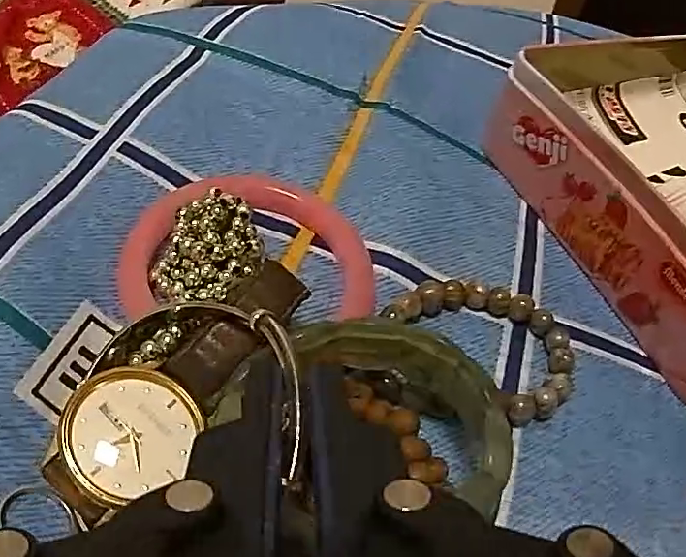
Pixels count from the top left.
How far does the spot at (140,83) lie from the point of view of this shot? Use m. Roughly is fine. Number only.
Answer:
0.22
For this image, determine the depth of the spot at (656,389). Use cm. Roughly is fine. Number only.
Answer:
19
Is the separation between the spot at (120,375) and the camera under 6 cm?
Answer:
no
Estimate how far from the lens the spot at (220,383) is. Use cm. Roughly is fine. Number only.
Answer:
14
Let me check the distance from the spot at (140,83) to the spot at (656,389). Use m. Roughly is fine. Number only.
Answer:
0.23
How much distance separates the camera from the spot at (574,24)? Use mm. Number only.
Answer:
353
